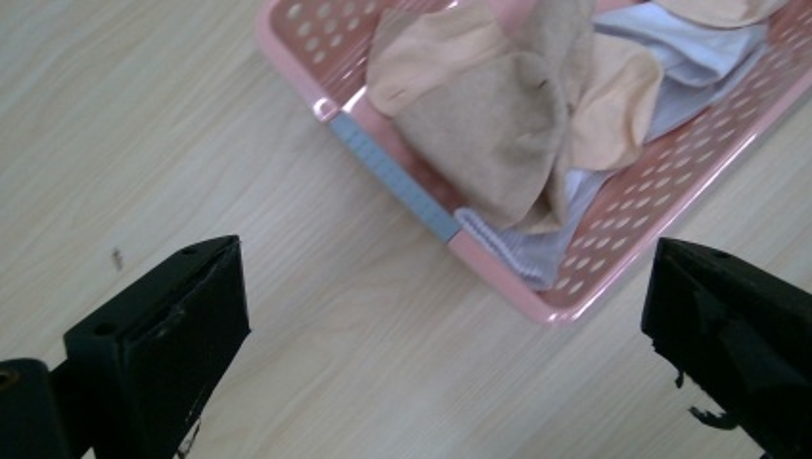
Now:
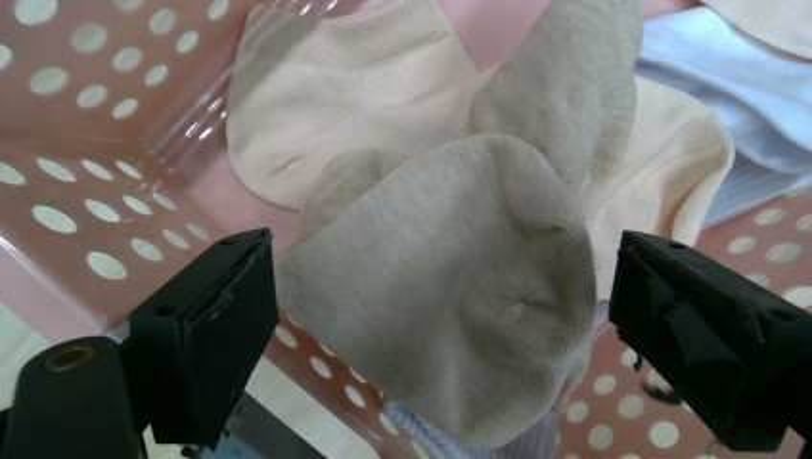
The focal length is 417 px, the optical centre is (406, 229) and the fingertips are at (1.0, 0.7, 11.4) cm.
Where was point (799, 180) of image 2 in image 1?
[715, 94]
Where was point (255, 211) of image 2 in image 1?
[374, 120]
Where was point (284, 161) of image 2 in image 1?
[396, 92]
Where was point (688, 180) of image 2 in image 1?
[639, 92]
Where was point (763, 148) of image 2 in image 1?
[687, 73]
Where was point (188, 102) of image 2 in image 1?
[348, 58]
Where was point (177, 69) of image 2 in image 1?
[345, 39]
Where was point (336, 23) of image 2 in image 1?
[429, 16]
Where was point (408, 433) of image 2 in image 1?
[469, 231]
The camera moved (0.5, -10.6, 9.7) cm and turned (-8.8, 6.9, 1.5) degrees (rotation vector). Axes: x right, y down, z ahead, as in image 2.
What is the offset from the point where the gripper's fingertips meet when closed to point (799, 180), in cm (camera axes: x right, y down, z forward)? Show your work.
Match in image 1: (715, 94)
Lens distortion: small
With the camera's turn undone = (715, 94) rotated by (8.8, -6.9, -1.5) degrees = (655, 25)
Parallax in y = 25 − 180 = -155 px
Pixels from centre = 25 − 229 = -204 px
Depth = (focal length × move down − pixels from centre × move ahead) / parallax = (417 × (-10.6) − (-204) × 9.7) / (-155) = (-4420.2 − (-1978.8)) / (-155) = -2441.4 / (-155) = 15.8 cm
Right of the camera ≈ 15.1 cm
Down from the camera ≈ -1.9 cm
Offset = (right, down, depth) − fingertips = (15.1, -1.9, 15.8) − (1.0, 0.7, 11.4) = (14.1, -2.6, 4.4) cm
Between the fingers? no
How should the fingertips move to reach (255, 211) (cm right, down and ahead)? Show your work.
Match in image 1: (374, 120)
Lens distortion: small
With the camera's turn undone = (374, 120) rotated by (8.8, -6.9, -1.5) degrees = (315, 47)
Parallax in y = 47 − 211 = -164 px
Pixels from centre = 47 − 229 = -182 px
Depth = (focal length × move down − pixels from centre × move ahead) / parallax = (417 × (-10.6) − (-182) × 9.7) / (-164) = (-4420.2 − (-1765.4)) / (-164) = -2654.8 / (-164) = 16.2 cm
Right of the camera = (x − centre x) × depth / focal length = (255 − 406) × 16.2 / 417 = -5.9 cm
Down from the camera = (y − centre y) × depth / focal length = (211 − 229) × 16.2 / 417 = -0.7 cm
Offset = (right, down, depth) − fingertips = (-5.9, -0.7, 16.2) − (1.0, 0.7, 11.4) = (-6.9, -1.4, 4.8) cm
Between the fingers? no
